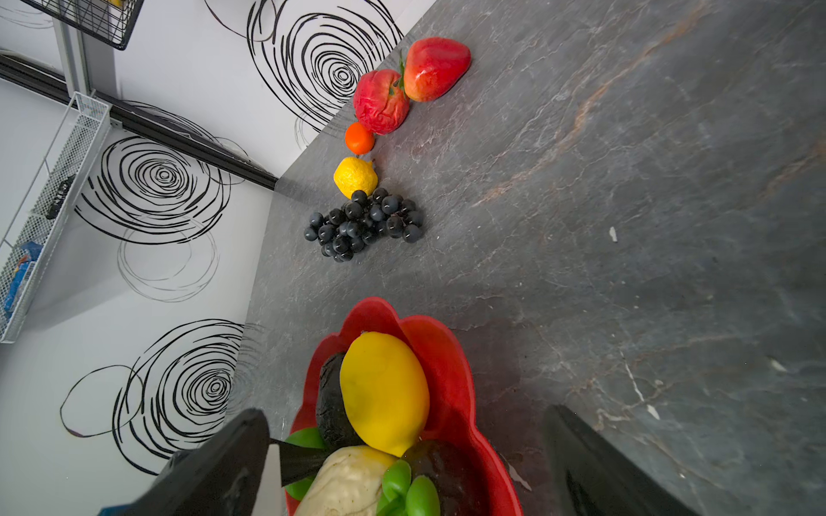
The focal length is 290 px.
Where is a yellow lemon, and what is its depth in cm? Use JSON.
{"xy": [385, 393], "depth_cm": 20.6}
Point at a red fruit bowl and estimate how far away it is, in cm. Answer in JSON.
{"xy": [428, 337], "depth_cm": 20.9}
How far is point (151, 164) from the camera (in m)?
0.712
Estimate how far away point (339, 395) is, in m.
0.250
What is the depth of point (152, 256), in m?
0.677
